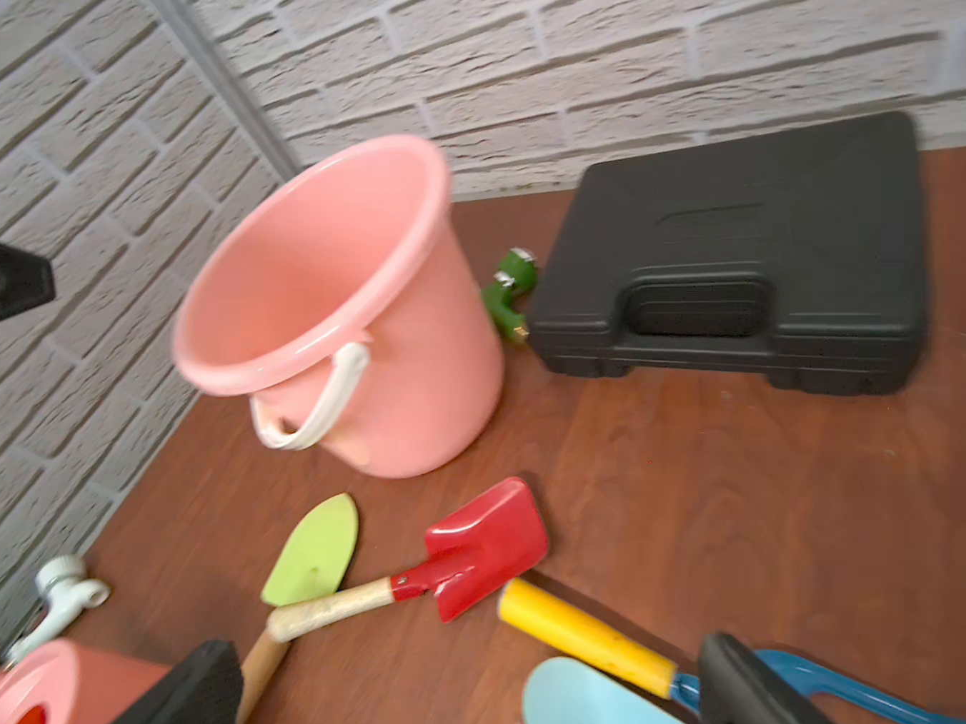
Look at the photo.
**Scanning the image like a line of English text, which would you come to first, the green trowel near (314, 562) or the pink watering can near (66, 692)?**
the pink watering can

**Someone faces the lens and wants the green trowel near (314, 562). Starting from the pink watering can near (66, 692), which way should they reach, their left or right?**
left

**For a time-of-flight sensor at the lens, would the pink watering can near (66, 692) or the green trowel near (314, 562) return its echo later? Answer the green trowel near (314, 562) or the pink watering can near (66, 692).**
the green trowel

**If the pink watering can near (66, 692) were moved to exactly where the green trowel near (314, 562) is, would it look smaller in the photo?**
yes

